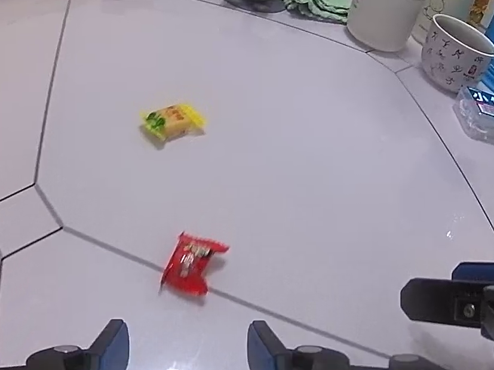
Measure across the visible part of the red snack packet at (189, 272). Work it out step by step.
Actual size ≈ 3.7 cm
Edge pixels: (180, 293), (205, 238)
Size in pixels = √((205 − 180)² + (293 − 238)²) = 60 px
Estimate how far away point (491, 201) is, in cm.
34.3
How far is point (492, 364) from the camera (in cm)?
24.5
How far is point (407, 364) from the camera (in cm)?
8.8
